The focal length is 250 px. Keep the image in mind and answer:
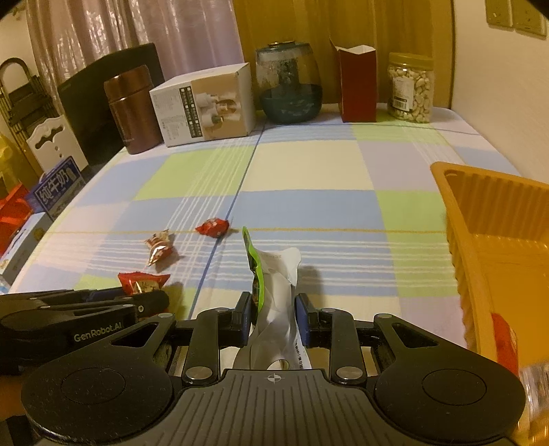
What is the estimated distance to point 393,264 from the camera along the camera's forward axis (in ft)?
0.68

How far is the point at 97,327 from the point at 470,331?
232mm

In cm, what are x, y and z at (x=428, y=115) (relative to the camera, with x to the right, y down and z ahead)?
(31.1, -24.4, 40.3)

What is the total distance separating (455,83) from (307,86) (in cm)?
38.5

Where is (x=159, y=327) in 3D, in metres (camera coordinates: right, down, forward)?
(-0.039, 0.031, 0.078)

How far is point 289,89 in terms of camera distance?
0.41 metres

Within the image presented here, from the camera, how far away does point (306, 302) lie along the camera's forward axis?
0.12 m

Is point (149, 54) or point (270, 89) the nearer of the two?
point (270, 89)

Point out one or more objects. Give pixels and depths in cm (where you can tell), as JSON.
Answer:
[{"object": "nut jar", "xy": [410, 87], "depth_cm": 37.0}, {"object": "glass jar", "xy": [288, 86]}, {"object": "brown canister", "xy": [132, 110], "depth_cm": 44.0}, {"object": "dark red carton", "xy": [357, 86], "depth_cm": 38.1}, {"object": "green-edged white snack pouch", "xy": [275, 274], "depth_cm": 13.9}, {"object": "white box", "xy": [206, 105], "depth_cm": 41.5}]

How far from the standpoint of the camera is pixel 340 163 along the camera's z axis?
0.34 m

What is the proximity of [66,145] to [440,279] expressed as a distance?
1.62m

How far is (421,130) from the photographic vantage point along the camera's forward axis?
389 millimetres

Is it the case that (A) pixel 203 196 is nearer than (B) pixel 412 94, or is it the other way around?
(A) pixel 203 196

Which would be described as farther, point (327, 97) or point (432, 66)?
point (327, 97)

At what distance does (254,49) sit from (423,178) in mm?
444

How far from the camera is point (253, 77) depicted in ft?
1.55

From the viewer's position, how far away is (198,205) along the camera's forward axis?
0.32 meters

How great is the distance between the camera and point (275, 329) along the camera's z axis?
11.9cm
